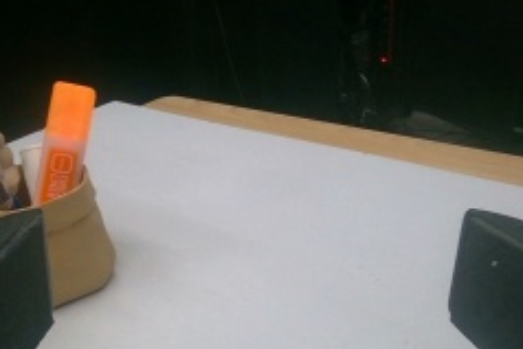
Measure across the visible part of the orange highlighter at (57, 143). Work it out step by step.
Actual size ~ 2.6 cm
Opposite edges: (42, 141), (83, 148)
Size in pixels = sqrt((83 - 42)**2 + (148 - 141)**2) = 42 px
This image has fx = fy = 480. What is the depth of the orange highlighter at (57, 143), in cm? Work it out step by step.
Depth = focal length * actual size / size in pixels = 480 * 2.6 / 42 = 29.7 cm
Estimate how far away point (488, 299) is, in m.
0.09
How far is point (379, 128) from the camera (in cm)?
206.1
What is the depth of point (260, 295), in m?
0.30
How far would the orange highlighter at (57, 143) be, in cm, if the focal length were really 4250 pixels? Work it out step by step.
Depth = focal length * actual size / size in pixels = 4250 * 2.6 / 42 = 263.1 cm
